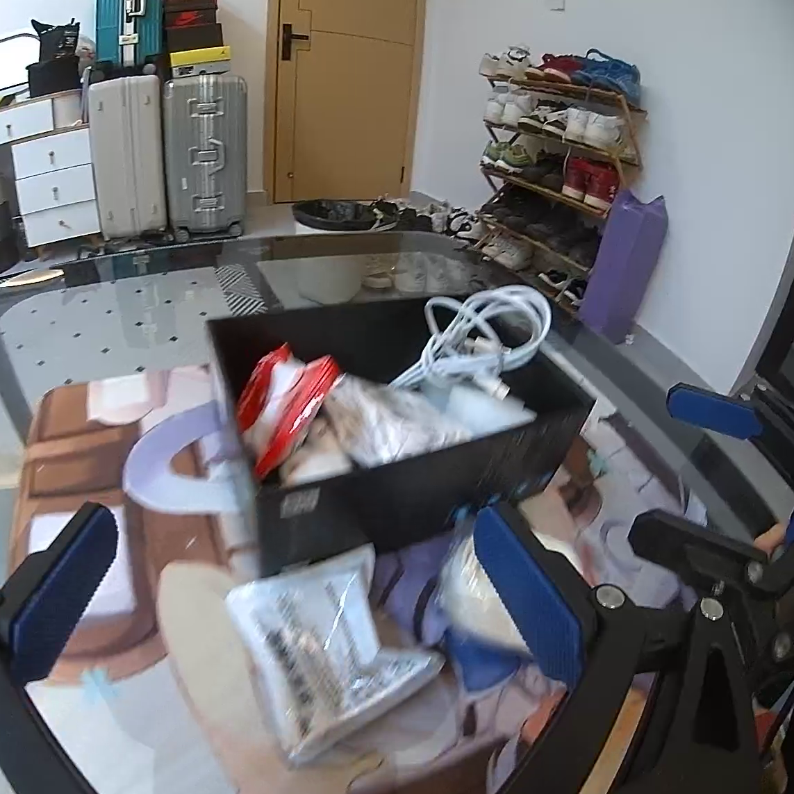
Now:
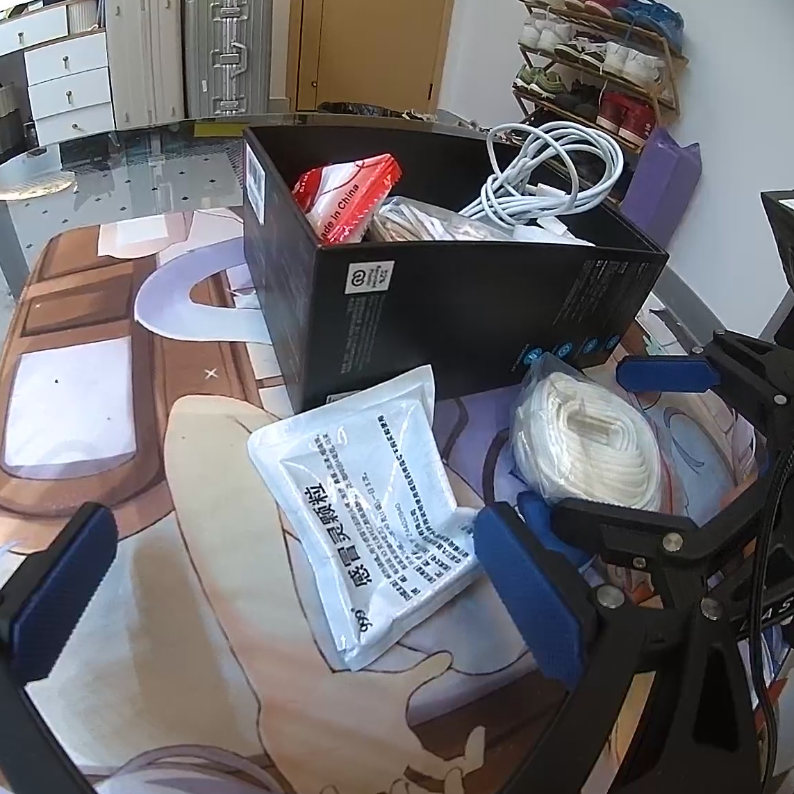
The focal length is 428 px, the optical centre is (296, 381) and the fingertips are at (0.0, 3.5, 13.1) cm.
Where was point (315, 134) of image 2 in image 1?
[271, 321]
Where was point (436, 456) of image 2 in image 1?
[368, 612]
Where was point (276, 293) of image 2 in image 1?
[239, 479]
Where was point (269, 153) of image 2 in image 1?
[224, 354]
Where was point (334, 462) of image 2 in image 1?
[290, 616]
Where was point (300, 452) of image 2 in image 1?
[264, 608]
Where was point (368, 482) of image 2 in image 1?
[316, 631]
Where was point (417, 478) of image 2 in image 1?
[353, 629]
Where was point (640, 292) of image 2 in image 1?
[569, 433]
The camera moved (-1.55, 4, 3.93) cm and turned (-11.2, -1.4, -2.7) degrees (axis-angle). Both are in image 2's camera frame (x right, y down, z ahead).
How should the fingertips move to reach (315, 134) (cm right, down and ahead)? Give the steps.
Same point in image 1: (271, 321)
Lens distortion: too large to triangulate
Depth by eye ≈ 17.8 cm
Right of the camera ≈ 0.9 cm
Down from the camera ≈ -11.7 cm
From the fingertips = (right, down, depth) − fingertips = (0.9, -11.7, 17.8) − (0.0, 3.5, 13.1) = (0.9, -15.2, 4.7) cm
Would the fingertips close on that exact spot? no
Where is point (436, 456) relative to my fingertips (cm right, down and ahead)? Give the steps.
Same point in image 1: (368, 612)
Lens distortion: large, but it mostly cancels out here
With the camera's turn undone = (368, 612) rotated by (11.2, 1.4, 2.7) degrees = (364, 517)
Parallax in x = 364 − 436 = -72 px
Pixels from centre = 364 − 296 = 68 px
Depth = (focal length × move right − pixels from centre × move ahead) / parallax = (428 × (-1.55) − 68 × 3.93) / (-72) = (-663.4 − 267.24) / (-72) = -930.64 / (-72) = 12.9 cm
Right of the camera ≈ 4.4 cm
Down from the camera ≈ 2.4 cm
From the fingertips = (right, down, depth) − fingertips = (4.4, 2.4, 12.9) − (0.0, 3.5, 13.1) = (4.4, -1.1, -0.2) cm
Would the fingertips close on that exact spot? maybe
